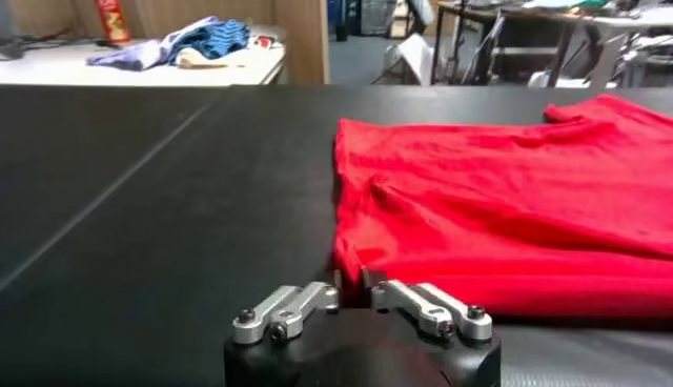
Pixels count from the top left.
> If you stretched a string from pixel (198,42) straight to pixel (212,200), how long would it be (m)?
approx. 0.649m
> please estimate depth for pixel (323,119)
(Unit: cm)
approx. 51.1cm
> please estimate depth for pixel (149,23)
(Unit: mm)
approx. 1261mm
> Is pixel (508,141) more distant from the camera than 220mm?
yes
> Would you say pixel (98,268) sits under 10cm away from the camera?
no
